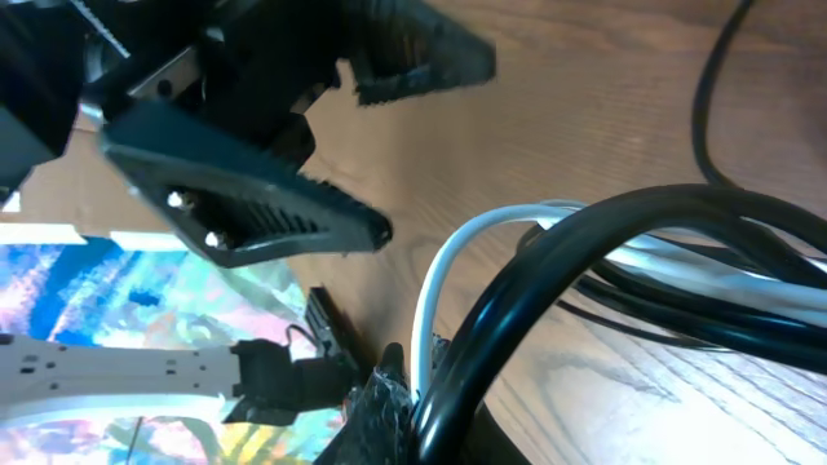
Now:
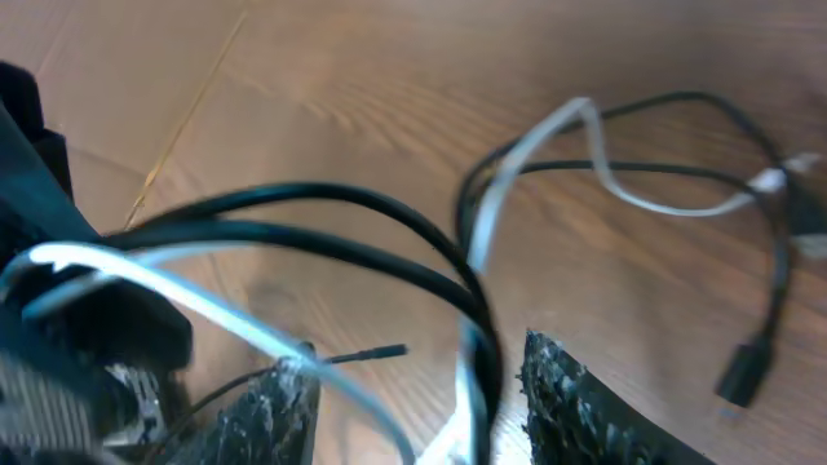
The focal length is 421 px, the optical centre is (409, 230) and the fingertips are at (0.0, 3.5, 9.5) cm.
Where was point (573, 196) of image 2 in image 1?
[635, 9]
